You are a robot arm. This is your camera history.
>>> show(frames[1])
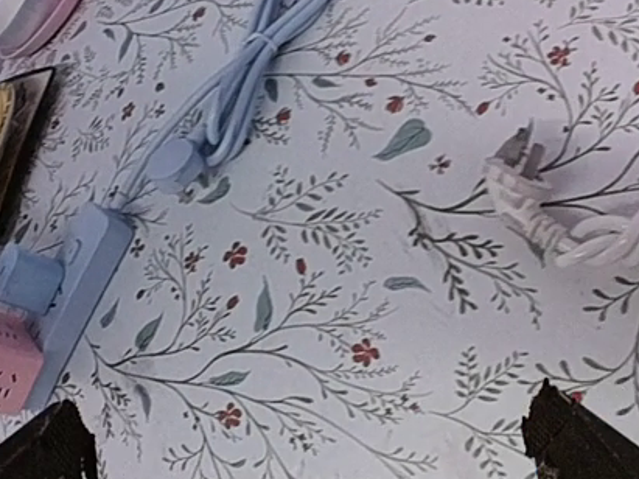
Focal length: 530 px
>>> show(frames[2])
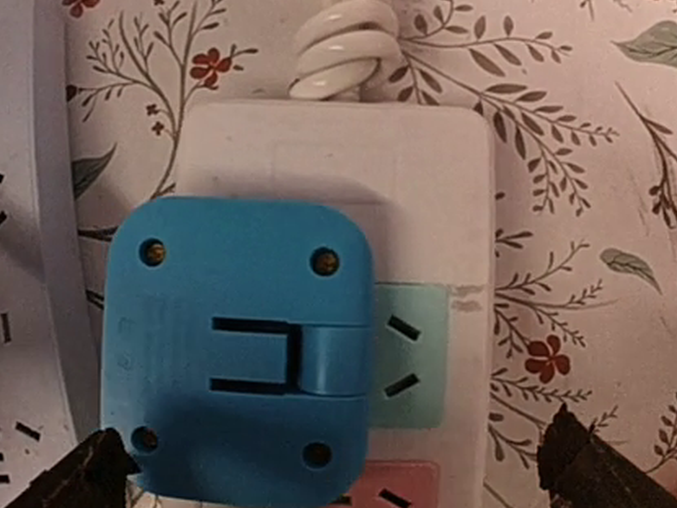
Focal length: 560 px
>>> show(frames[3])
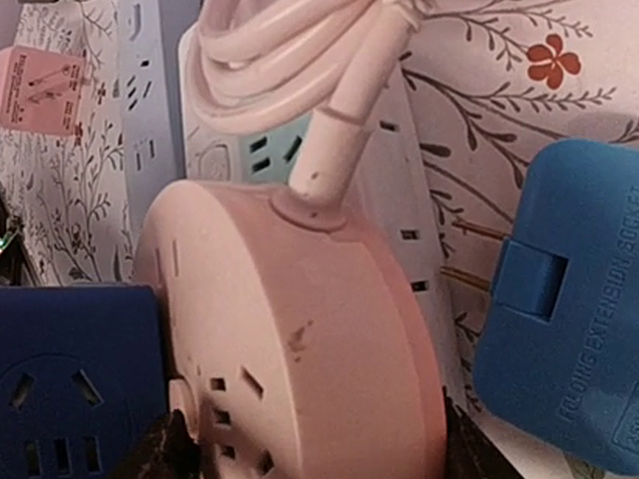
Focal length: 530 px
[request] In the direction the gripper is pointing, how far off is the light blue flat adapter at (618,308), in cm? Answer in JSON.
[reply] {"estimate_cm": 0.6}
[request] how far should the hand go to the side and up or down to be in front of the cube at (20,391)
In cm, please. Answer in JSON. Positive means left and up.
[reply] {"left_cm": 6.0, "up_cm": 0.5}
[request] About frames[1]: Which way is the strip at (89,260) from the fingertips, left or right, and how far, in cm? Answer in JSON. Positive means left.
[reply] {"left_cm": 14.8}
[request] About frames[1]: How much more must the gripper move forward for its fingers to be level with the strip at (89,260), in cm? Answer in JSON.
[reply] {"estimate_cm": 22.4}
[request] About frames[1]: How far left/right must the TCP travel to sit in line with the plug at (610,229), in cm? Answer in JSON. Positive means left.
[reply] {"left_cm": -12.5}
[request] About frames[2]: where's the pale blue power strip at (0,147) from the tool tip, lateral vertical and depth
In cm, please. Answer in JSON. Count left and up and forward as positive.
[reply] {"left_cm": 9.3, "up_cm": 3.6, "forward_cm": 6.5}
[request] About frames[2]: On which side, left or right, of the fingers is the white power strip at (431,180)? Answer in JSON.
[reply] {"estimate": "right"}
